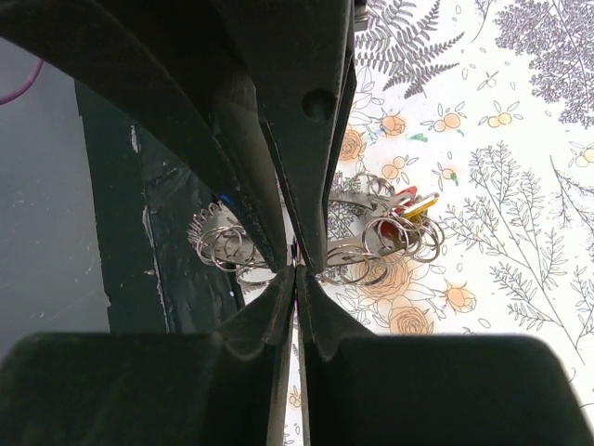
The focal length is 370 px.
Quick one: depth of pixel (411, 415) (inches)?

1.3

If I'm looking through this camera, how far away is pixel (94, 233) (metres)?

0.340

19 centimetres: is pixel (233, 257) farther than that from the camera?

yes

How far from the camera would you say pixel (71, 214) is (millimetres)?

352

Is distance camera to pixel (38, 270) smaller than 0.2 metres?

no

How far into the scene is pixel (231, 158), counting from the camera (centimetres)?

9.6

